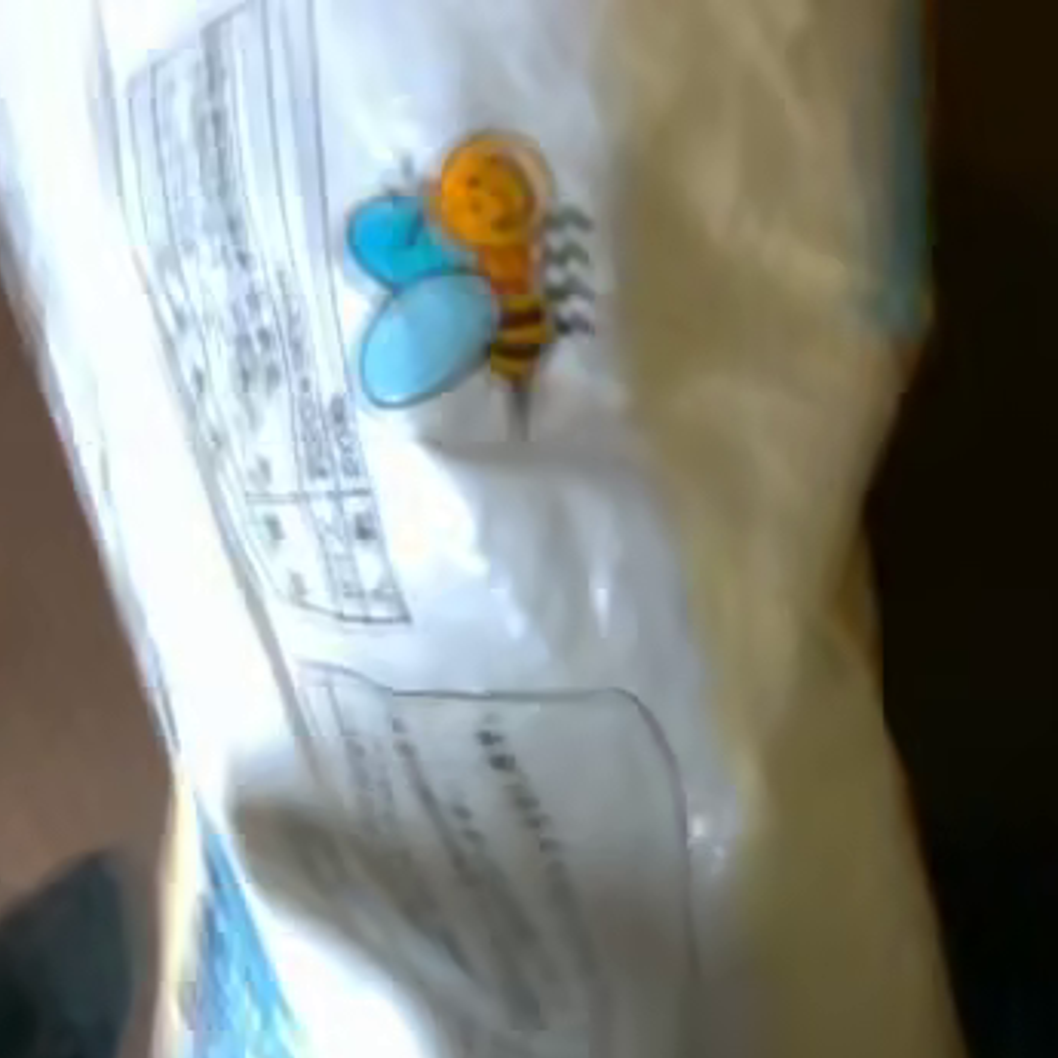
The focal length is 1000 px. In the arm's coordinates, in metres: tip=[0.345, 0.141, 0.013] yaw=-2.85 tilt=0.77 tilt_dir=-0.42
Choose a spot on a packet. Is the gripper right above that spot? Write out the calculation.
Packet: pixel (522, 461)
Going straight down, the gripper lands at: (617, 853)
Gap right in the image ≈ 0.021 m, ignoring height (the point only appears left of the landing spot because of the viewpoint)
Gap up in the image ≈ 0.039 m
Image right, in the arm's axes = (cos(yaw), sin(yaw)) = (cos(-2.85), sin(-2.85)) = (-0.958, -0.287)
Image up, in the arm's axes = (-sin(yaw), cos(yaw)) = (0.287, -0.958)
Move = gap right × image right + gap up × image up = 0.021 × (-0.958, -0.287) + 0.039 × (0.287, -0.958) = (-0.009, -0.043) m
Goal = tip + move = (0.345, 0.141) + (-0.009, -0.043) = (0.336, 0.098) m
Length of the move = √((-0.009)² + (-0.043)²) = 0.044 m
Lined up (within 0.02 m)? 0.044 ≥ 0.02, so no
